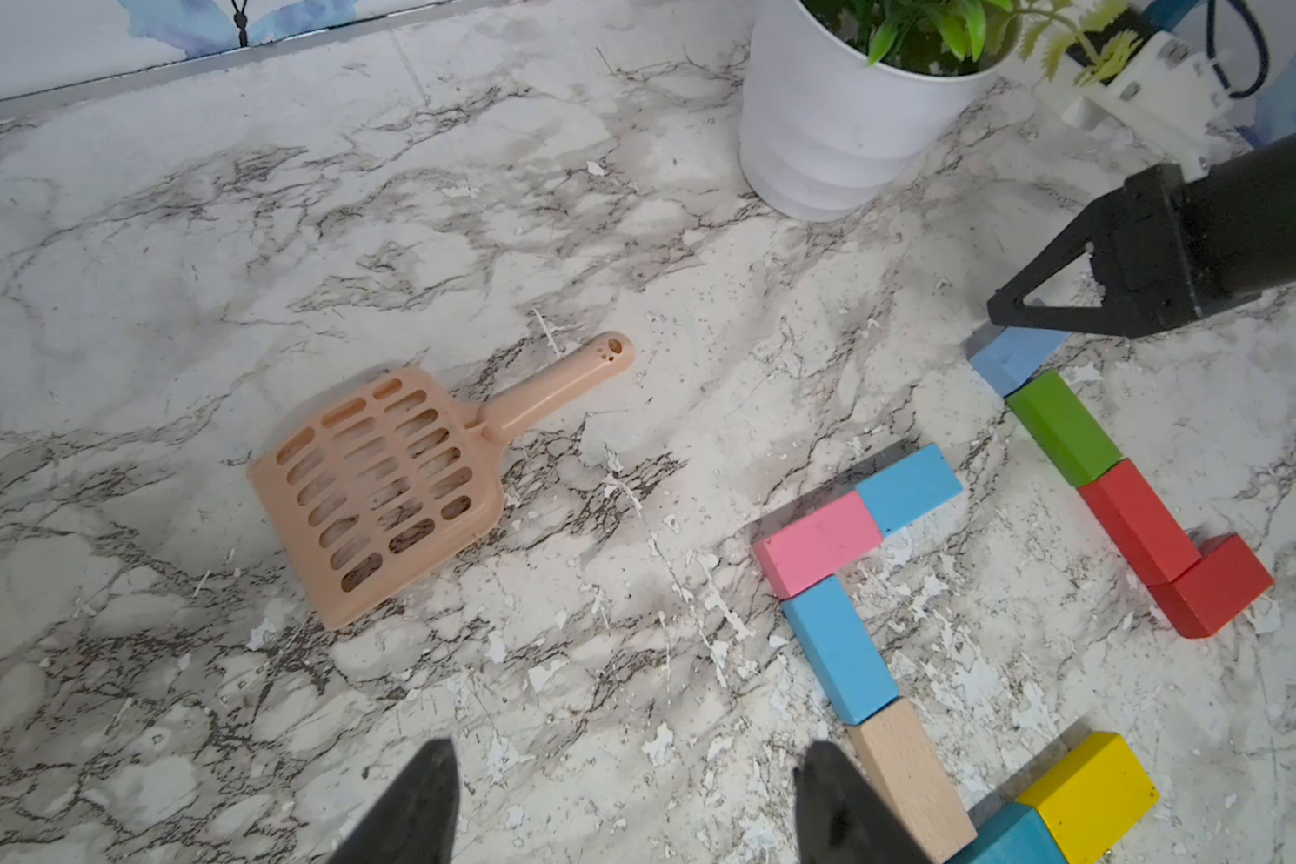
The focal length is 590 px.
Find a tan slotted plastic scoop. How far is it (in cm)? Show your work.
Position in the image: (378, 487)
Endpoints: (284, 544), (619, 333)
Size in the image = sqrt((619 - 284)^2 + (544 - 333)^2) = 396 px
True size ≈ 18.8 cm
Depth = focal length * true size / size in the image = 590 * 18.8 / 396 = 28.0 cm
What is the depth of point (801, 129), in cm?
31.3
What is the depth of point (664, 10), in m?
0.428
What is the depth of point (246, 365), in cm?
29.6
